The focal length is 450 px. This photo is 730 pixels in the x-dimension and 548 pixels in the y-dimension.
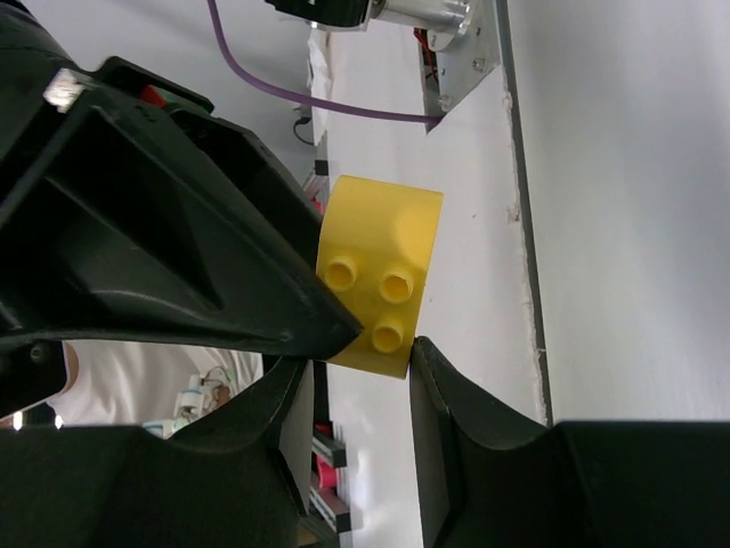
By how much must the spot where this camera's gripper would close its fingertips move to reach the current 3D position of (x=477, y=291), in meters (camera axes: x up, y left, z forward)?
(0.011, -0.093, 0.241)

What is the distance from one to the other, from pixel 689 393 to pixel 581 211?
4.79 inches

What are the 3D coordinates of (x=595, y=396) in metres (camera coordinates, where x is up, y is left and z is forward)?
(-0.073, -0.139, 0.278)

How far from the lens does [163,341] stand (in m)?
0.113

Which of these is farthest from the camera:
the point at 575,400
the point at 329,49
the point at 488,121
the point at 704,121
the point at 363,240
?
the point at 329,49

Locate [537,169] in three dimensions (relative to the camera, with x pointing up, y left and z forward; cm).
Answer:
(8.0, -11.9, 32.4)

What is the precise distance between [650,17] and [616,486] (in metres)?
0.292

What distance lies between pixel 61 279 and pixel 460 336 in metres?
0.345

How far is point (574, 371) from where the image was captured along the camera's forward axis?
0.969 ft

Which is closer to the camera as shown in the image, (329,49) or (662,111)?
(662,111)

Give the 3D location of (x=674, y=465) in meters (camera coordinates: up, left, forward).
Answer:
(-0.013, -0.022, 0.032)

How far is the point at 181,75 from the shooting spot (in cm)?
111.8

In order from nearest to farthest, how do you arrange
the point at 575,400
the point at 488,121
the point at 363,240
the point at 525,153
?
the point at 363,240 → the point at 575,400 → the point at 525,153 → the point at 488,121

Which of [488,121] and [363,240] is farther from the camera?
[488,121]

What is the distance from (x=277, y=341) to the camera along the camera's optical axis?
113 millimetres

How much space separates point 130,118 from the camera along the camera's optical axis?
97mm

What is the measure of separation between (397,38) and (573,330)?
1.359ft

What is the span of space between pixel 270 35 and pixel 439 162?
747 millimetres

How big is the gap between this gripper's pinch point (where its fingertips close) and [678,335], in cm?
17.9

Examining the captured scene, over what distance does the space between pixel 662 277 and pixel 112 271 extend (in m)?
0.252

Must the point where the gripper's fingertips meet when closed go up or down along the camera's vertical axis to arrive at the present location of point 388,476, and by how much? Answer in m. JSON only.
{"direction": "down", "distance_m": 0.234}

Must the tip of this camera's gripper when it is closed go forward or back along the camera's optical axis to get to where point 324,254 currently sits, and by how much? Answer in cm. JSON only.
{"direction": "back", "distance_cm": 2.3}

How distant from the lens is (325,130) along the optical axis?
853 millimetres

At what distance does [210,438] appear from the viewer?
3.3cm

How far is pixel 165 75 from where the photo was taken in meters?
1.114

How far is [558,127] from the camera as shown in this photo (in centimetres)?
30.4

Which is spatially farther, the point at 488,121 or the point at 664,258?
the point at 488,121
